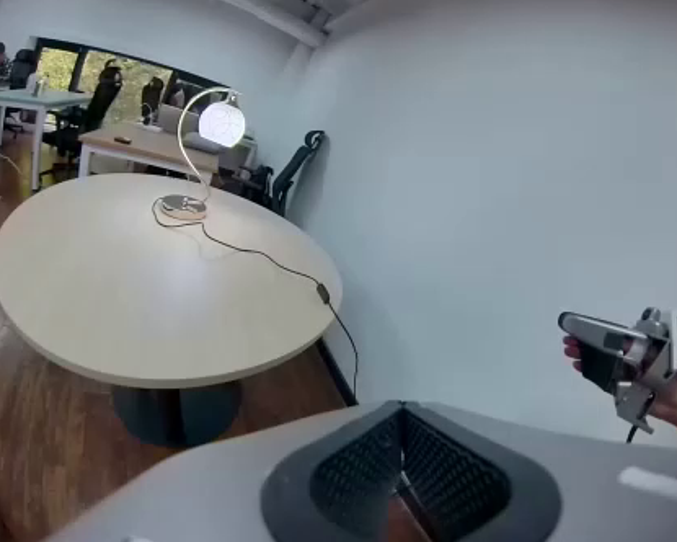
Query: Is the spot at <478, 371> farther from the camera than the spot at <296, 198>, or is it the other way around? Return JSON.
Result: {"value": "spot at <296, 198>"}
Query: Looking at this photo, is the spot at <428, 206> or the spot at <320, 198> farther from where the picture was taken? Return JSON.
Result: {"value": "spot at <320, 198>"}
Query: Which is closer: the spot at <472, 95>, the spot at <351, 381>? Return JSON.
Result: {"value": "spot at <472, 95>"}
